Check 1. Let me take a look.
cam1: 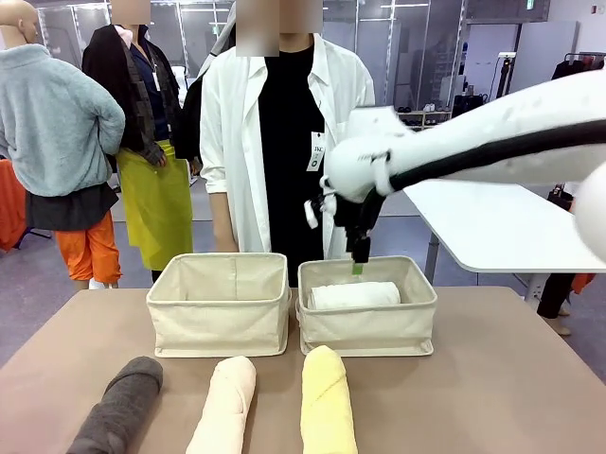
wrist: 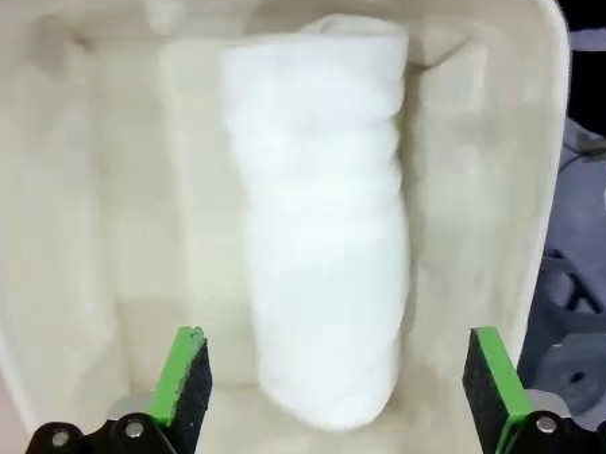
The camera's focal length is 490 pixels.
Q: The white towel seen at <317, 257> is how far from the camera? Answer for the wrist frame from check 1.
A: 211 millimetres
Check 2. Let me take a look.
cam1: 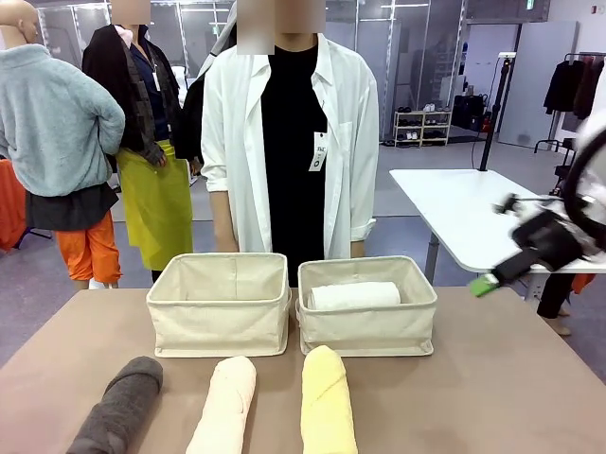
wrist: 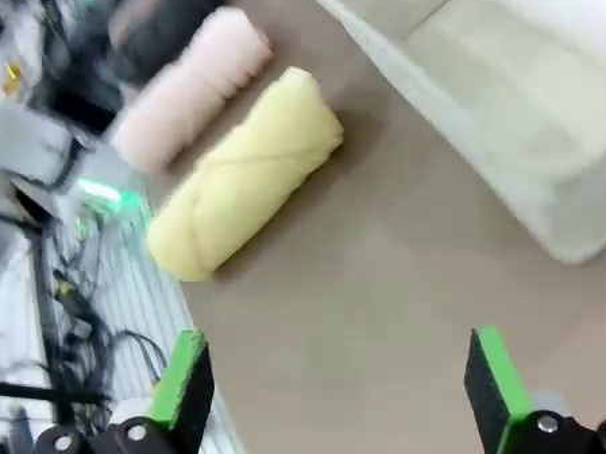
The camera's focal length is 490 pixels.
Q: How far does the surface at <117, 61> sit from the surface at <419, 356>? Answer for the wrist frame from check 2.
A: 585 millimetres
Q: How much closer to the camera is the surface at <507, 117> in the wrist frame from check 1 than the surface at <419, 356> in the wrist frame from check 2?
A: 136 millimetres
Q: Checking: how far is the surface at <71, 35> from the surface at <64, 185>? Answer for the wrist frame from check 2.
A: 1170 millimetres
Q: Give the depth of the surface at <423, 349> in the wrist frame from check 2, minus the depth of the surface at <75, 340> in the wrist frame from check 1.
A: 93 millimetres
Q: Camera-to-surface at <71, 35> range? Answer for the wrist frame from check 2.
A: 1701 millimetres
